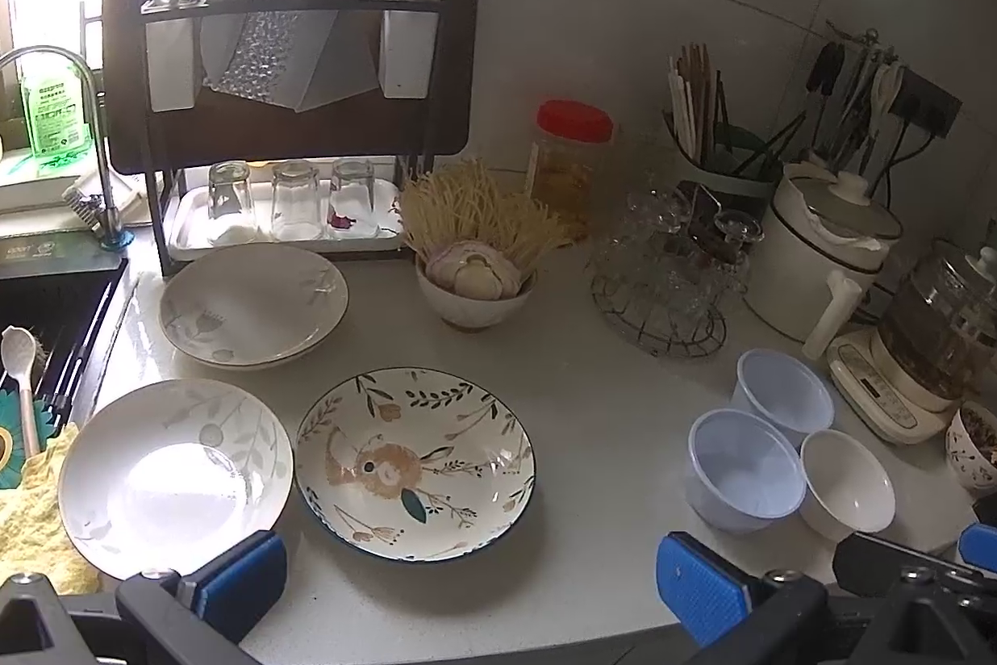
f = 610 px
From the image, the width of the flower-patterned plate @ (414, 464) is estimated at 7.2 in.
Of the dish rack @ (64, 307) and the white plate @ (181, 468), the one in front from the camera's view is the white plate.
